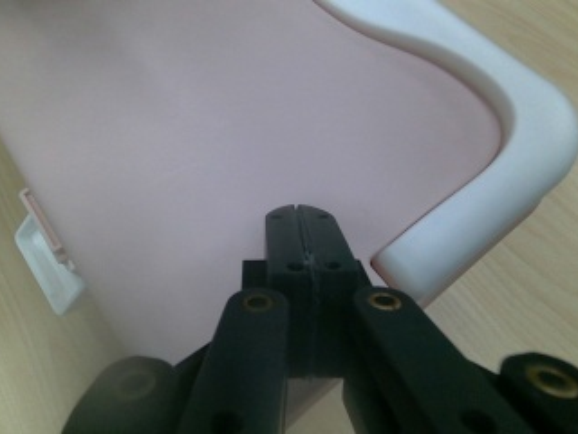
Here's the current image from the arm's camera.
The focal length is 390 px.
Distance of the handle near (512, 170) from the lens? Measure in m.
0.121
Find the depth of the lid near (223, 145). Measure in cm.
15.2
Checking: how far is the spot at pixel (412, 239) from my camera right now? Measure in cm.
11.2
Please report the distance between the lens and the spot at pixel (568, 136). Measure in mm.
131
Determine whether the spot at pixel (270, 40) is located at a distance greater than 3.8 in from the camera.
yes
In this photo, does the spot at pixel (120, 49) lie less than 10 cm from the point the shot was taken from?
no
